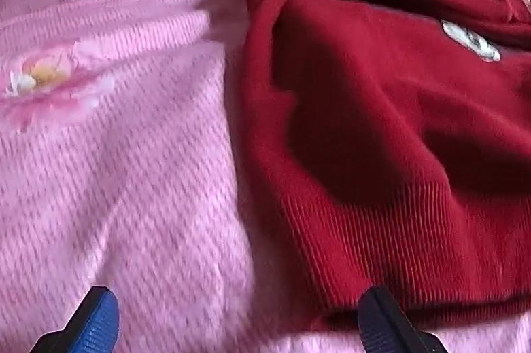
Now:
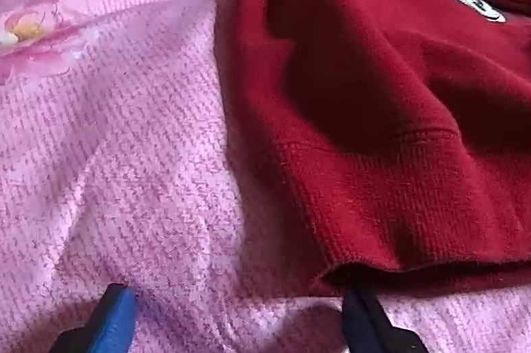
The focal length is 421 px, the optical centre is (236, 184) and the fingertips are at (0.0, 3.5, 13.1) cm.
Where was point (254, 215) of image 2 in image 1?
[262, 263]
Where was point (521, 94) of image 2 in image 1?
[509, 143]
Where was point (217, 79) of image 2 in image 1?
[227, 132]
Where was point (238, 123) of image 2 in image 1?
[247, 177]
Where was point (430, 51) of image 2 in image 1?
[426, 101]
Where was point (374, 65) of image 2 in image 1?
[371, 120]
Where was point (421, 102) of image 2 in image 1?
[413, 157]
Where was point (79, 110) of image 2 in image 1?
[99, 159]
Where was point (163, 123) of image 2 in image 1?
[179, 176]
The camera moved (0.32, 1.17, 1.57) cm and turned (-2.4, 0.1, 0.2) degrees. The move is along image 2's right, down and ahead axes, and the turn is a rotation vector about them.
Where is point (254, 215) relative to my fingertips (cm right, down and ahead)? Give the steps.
In image 1: (262, 263)
Lens distortion: small
With the camera's turn undone = (262, 263) rotated by (2.4, -0.1, -0.2) degrees = (261, 245)
Shift in y = 245 - 215 = 30 px
Pixels from centre = 245 - 184 = 61 px
Depth = (focal length * move down - pixels from centre * move ahead) / shift = (421 * 1.17 - 61 * 1.57) / 30 = (492.57 - 95.77) / 30 = 396.8 / 30 = 13.2 cm
Right of the camera = (x - centre x) * depth / focal length = (254 - 236) * 13.2 / 421 = 0.6 cm
Down from the camera = (y - centre y) * depth / focal length = (215 - 184) * 13.2 / 421 = 1.0 cm
From the fingertips = (right, down, depth) - fingertips = (0.6, 1.0, 13.2) - (0.0, 3.5, 13.1) = (0.6, -2.5, 0.1) cm
Between the fingers? no
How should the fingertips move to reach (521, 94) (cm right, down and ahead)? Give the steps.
In image 1: (509, 143)
Lens distortion: too large to triangulate
Depth ~ 14.3 cm
Right of the camera ~ 11.9 cm
Down from the camera ~ -3.8 cm
From the fingertips = (right, down, depth) - fingertips = (11.9, -3.8, 14.3) - (0.0, 3.5, 13.1) = (11.9, -7.3, 1.2) cm
Between the fingers? no
